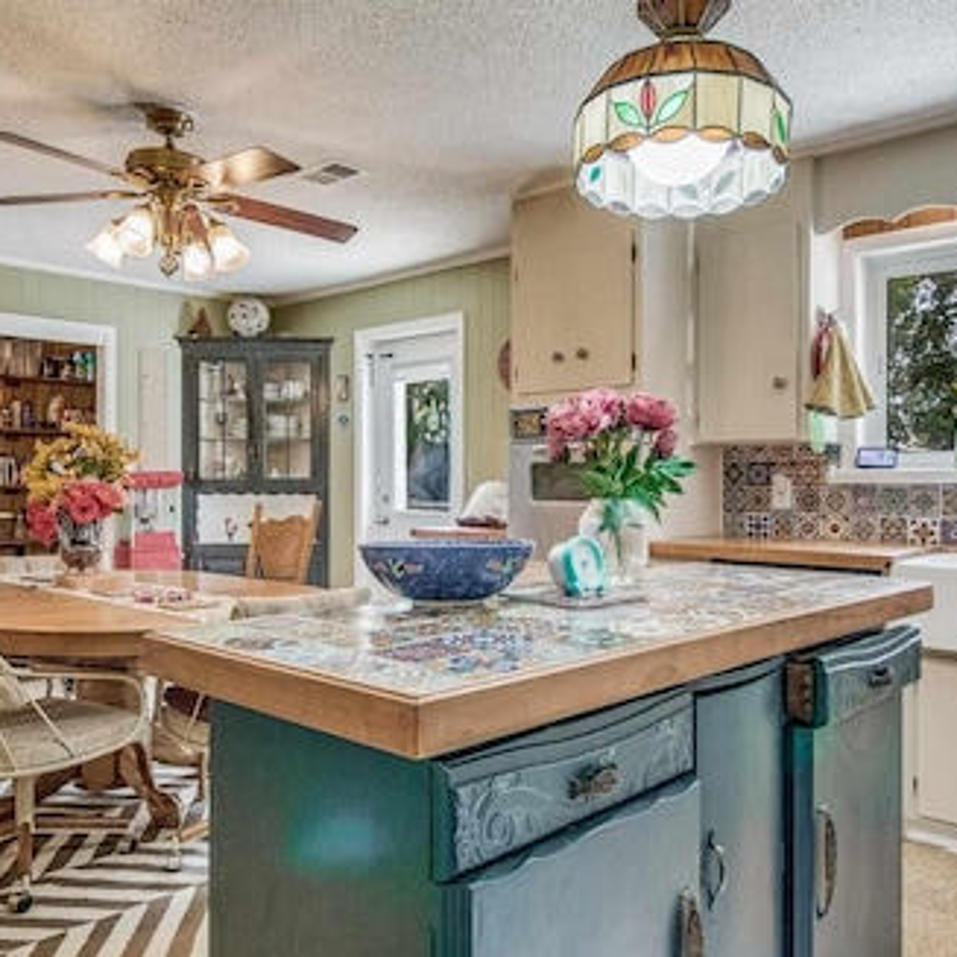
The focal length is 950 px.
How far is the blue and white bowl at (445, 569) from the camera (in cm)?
160.3
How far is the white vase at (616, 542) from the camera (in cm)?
189.3
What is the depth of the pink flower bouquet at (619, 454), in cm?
183.0
